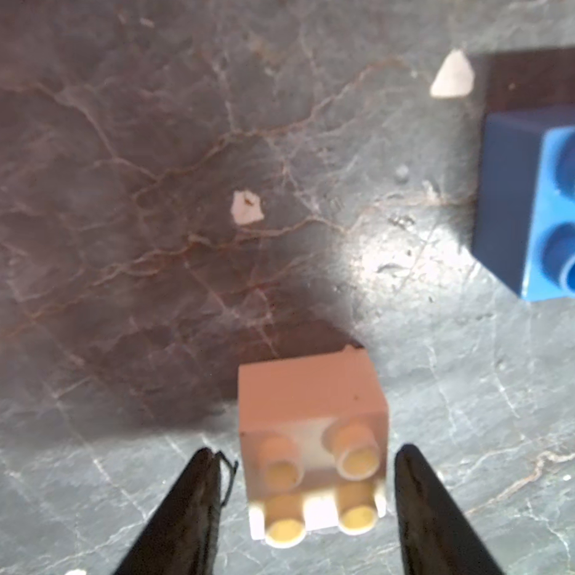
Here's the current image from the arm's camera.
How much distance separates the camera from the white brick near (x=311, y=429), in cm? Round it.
9
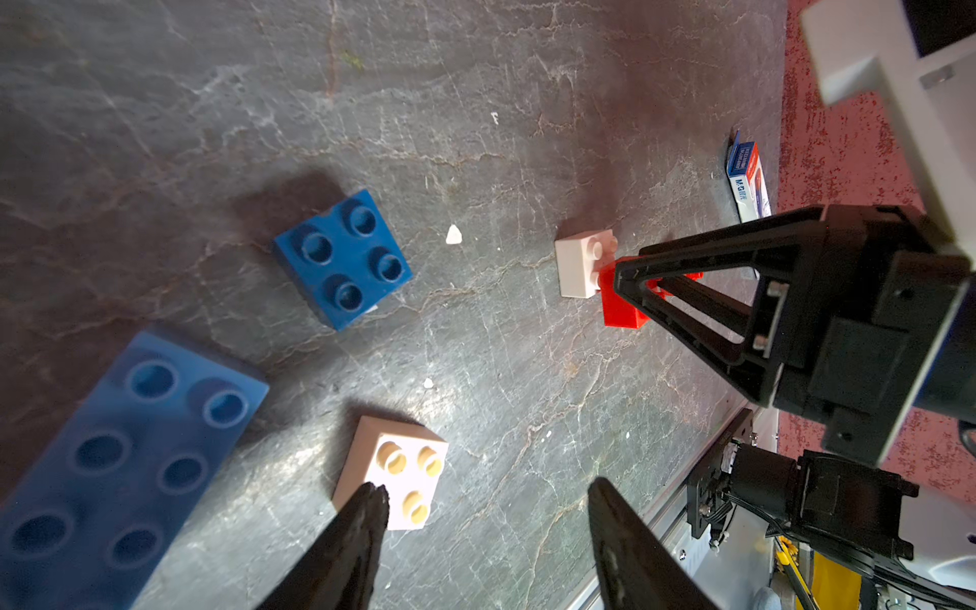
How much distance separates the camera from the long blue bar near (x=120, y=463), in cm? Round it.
8
